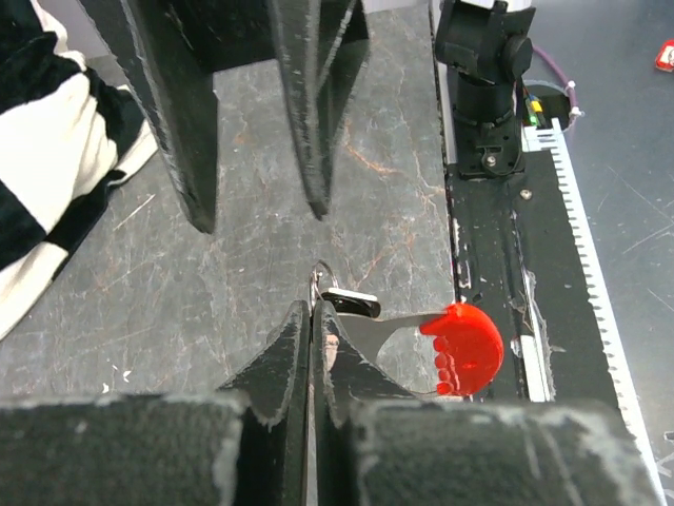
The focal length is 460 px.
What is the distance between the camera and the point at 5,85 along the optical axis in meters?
0.489

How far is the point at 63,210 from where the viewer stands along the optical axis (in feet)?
1.777

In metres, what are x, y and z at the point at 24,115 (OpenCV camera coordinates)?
(-0.359, -0.158, 0.504)

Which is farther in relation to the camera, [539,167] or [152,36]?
[539,167]

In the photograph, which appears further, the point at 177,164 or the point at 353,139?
the point at 353,139

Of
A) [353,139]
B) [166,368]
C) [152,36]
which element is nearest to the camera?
[152,36]

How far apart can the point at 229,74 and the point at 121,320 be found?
1.368ft

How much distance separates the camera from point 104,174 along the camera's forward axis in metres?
0.590

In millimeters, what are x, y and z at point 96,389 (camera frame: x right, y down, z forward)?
(-246, 139, 451)

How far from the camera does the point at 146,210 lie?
0.575 meters

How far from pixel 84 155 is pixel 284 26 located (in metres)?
0.528

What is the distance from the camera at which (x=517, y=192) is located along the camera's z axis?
1.609 feet

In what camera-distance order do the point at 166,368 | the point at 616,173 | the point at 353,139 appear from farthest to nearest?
the point at 353,139
the point at 616,173
the point at 166,368

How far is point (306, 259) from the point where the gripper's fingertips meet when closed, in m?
0.344

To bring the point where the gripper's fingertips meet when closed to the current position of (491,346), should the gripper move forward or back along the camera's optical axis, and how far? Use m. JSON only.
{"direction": "forward", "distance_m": 0.021}

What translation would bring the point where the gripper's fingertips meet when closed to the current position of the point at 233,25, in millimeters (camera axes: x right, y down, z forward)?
(-32, -107, 25)

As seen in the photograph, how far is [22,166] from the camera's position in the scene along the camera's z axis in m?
0.503

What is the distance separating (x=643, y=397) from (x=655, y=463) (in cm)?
4.8

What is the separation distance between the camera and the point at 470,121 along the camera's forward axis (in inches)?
20.92

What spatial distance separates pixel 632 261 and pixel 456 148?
213 millimetres

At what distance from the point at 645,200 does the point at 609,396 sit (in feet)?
0.682

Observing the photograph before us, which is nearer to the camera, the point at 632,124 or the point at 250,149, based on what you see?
the point at 632,124

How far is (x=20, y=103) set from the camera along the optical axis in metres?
0.503

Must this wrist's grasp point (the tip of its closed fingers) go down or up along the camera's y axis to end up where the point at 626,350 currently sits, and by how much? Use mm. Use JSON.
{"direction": "down", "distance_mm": 62}

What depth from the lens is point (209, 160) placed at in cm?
16.7

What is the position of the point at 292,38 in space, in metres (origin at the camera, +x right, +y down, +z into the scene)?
(-0.013, -0.062, 0.130)

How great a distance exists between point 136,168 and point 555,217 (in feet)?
1.719
